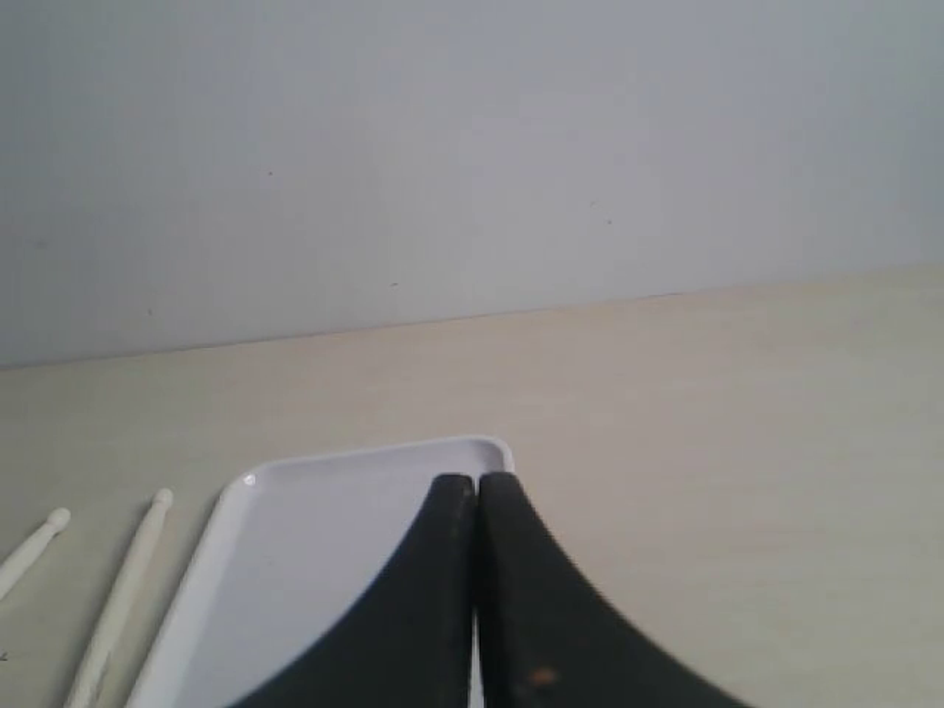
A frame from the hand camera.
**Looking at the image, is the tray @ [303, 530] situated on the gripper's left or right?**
Left

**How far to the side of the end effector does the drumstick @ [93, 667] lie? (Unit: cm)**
19cm to the left

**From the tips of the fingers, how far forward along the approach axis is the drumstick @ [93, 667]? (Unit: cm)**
Approximately 19cm

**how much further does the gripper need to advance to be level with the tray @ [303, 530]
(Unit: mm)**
Approximately 275mm

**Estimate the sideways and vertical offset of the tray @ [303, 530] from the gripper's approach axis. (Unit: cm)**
10cm to the left and 20cm down

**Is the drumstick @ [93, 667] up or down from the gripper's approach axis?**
Down

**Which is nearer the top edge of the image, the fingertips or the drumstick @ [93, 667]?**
The fingertips

